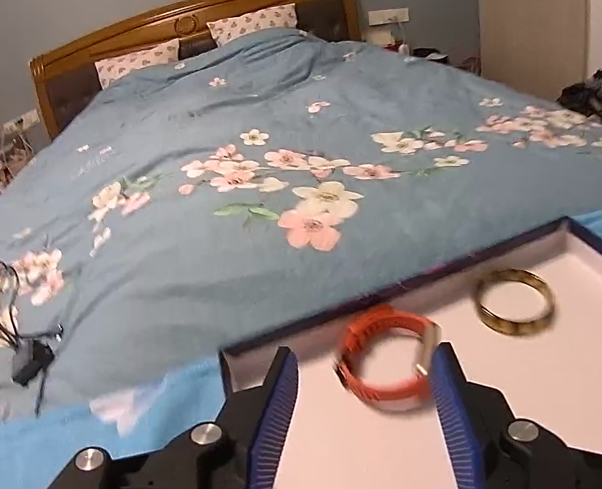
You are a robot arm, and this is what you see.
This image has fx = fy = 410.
pixel (425, 13) vs pixel (422, 60) closest = pixel (422, 60)
distance pixel (536, 390) to pixel (425, 13) (cm) = 249.9
camera depth of pixel (409, 87) (cm) = 110.1
measured depth of pixel (258, 434) (cm) = 8.1
pixel (78, 74) vs pixel (67, 276) nearer = pixel (67, 276)
